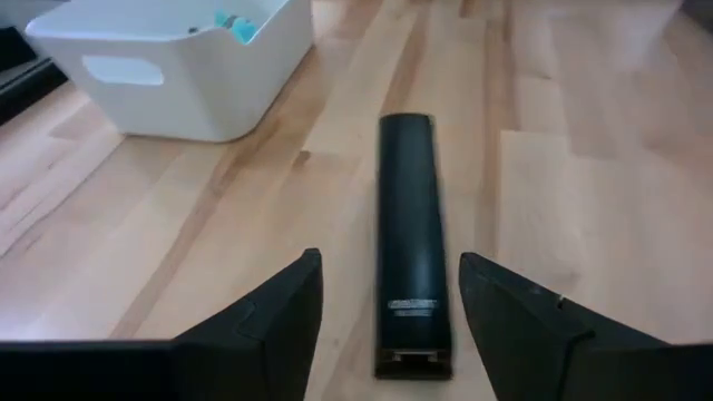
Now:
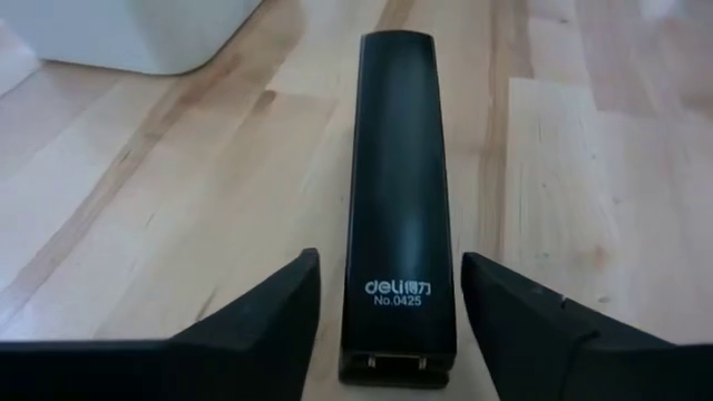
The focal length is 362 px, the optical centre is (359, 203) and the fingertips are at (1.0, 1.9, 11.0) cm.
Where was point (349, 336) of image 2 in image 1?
[379, 339]
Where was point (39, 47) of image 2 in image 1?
[121, 123]
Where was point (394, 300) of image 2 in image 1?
[411, 312]
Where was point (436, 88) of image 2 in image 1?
[434, 155]
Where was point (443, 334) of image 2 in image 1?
[447, 334]
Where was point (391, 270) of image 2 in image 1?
[407, 291]
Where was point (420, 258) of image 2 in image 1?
[429, 282]
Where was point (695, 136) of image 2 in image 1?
[655, 177]
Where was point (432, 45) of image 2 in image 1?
[431, 120]
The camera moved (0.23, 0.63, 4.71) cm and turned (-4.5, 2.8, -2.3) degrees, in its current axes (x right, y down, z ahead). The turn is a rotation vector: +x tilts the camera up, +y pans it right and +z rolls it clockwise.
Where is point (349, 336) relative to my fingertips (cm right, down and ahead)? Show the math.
Same point in image 1: (379, 339)
Lens distortion: small
With the camera's turn undone = (379, 339) rotated by (4.5, -2.8, 2.3) degrees = (356, 308)
Shift in y = 308 - 336 = -28 px
Pixels from centre = 308 - 203 = 105 px
Depth = (focal length * move down - pixels from centre * move ahead) / shift = (362 * 0.63 - 105 * 4.71) / (-28) = (228.06 - 494.55) / (-28) = -266.49 / (-28) = 9.5 cm
Right of the camera = (x - centre x) * depth / focal length = (349 - 359) * 9.5 / 362 = -0.3 cm
Down from the camera = (y - centre y) * depth / focal length = (336 - 203) * 9.5 / 362 = 3.5 cm
Offset = (right, down, depth) - fingertips = (-0.3, 3.5, 9.5) - (1.0, 1.9, 11.0) = (-1.3, 1.6, -1.5) cm
Would closing now pinch that exact spot? maybe
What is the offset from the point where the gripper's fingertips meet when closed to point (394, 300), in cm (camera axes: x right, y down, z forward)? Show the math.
Same point in image 1: (411, 312)
Lens distortion: small
With the camera's turn undone = (411, 312) rotated by (4.5, -2.8, 2.3) degrees = (388, 283)
Shift in y = 283 - 300 = -17 px
Pixels from centre = 283 - 203 = 80 px
Depth = (focal length * move down - pixels from centre * move ahead) / shift = (362 * 0.63 - 80 * 4.71) / (-17) = (228.06 - 376.8) / (-17) = -148.74 / (-17) = 8.7 cm
Right of the camera = (x - centre x) * depth / focal length = (394 - 359) * 8.7 / 362 = 0.8 cm
Down from the camera = (y - centre y) * depth / focal length = (300 - 203) * 8.7 / 362 = 2.3 cm
Offset = (right, down, depth) - fingertips = (0.8, 2.3, 8.7) - (1.0, 1.9, 11.0) = (-0.2, 0.4, -2.3) cm
Would closing now pinch that exact spot? yes
